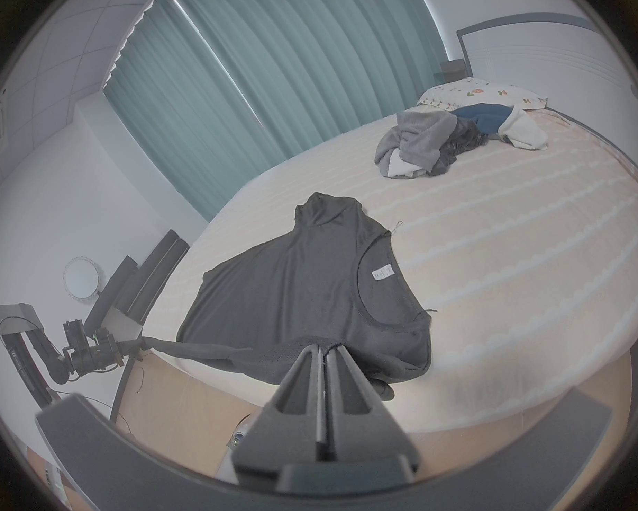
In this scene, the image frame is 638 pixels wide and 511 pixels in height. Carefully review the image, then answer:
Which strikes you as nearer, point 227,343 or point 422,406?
point 422,406

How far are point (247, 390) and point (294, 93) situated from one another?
1.84 m

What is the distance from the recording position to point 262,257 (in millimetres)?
469

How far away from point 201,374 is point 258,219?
55.9cm

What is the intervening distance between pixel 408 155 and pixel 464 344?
1.292 feet

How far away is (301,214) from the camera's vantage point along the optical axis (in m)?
0.50

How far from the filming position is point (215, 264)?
0.62m

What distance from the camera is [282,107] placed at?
4.197ft

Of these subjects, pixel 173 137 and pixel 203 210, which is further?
pixel 203 210

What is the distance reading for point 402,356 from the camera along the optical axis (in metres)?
0.18

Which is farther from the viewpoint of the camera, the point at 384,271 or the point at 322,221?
the point at 322,221

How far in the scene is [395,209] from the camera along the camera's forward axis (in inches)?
13.91

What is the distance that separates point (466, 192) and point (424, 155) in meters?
0.13

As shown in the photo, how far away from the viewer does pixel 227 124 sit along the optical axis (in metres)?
1.41

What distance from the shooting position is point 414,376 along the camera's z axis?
0.493 feet

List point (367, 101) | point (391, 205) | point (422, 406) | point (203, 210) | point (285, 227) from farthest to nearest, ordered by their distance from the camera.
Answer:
point (203, 210) > point (367, 101) > point (285, 227) > point (391, 205) > point (422, 406)

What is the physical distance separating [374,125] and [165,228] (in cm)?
259.9

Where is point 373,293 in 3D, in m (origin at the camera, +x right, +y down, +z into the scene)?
(0.081, 0.056, 0.257)

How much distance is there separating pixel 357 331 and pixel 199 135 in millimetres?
2322

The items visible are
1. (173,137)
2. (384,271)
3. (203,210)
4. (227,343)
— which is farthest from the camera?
(203,210)

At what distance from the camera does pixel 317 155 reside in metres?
0.97

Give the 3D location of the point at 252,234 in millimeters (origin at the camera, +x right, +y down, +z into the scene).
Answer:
(-238, -74, 616)

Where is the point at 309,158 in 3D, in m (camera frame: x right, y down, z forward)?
(-0.060, -0.593, 1.016)
